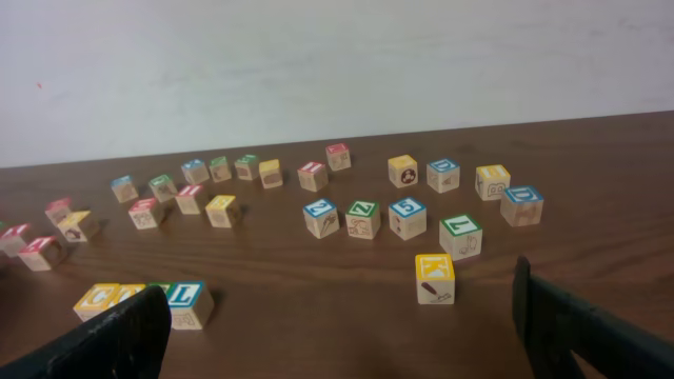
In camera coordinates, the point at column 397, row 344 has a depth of 10.5 inches.
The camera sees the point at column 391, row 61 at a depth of 21.8 inches.
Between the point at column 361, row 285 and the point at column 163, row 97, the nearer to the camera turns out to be the point at column 361, row 285.
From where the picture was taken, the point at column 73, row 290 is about 15.0 inches away.
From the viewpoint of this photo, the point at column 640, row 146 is 18.1 inches away.
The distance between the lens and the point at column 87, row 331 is 2.7 inches.
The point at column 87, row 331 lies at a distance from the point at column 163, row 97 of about 26.2 inches.
